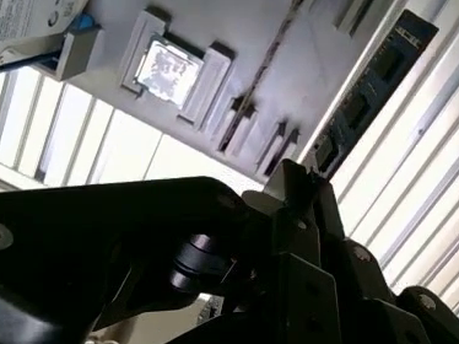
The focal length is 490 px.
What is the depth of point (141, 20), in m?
0.306
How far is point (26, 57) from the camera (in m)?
0.272
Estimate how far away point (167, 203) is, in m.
0.099
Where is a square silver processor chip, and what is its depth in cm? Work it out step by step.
Position in the image: (168, 71)
Edge pixels: (143, 59), (193, 84)
Size in pixels = √((193 − 143)² + (84 − 59)²) = 56 px
Real size ≈ 3.6 cm
Depth = focal length × real size ÷ size in pixels = 490 × 3.6 ÷ 56 = 31.5 cm
